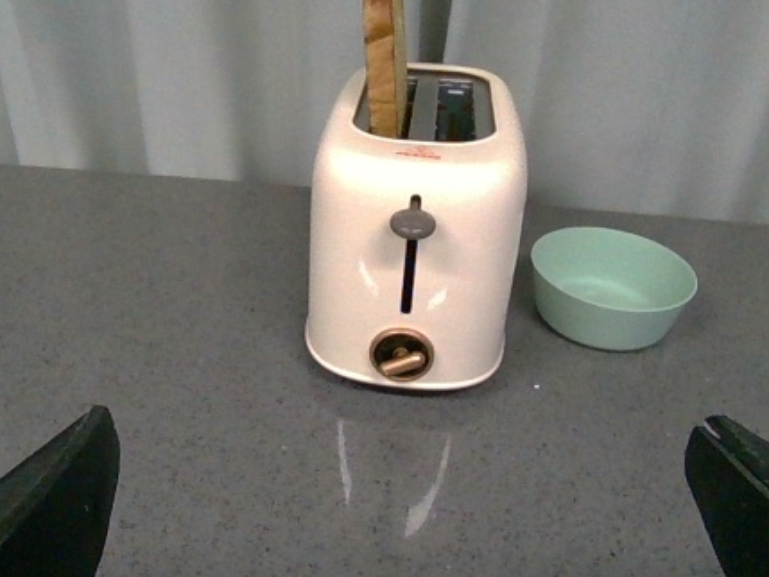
The span of the mint bowl from edge to edge is 11.6 cm.
The mint bowl has a depth from the camera of 58.9 cm.
